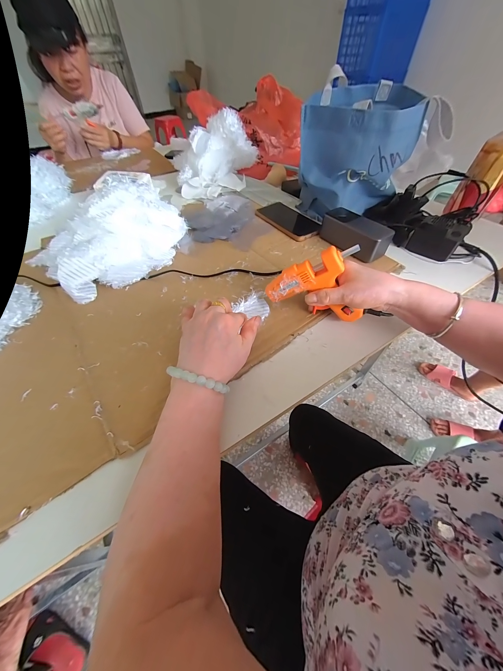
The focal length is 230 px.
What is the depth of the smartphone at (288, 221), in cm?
53.6
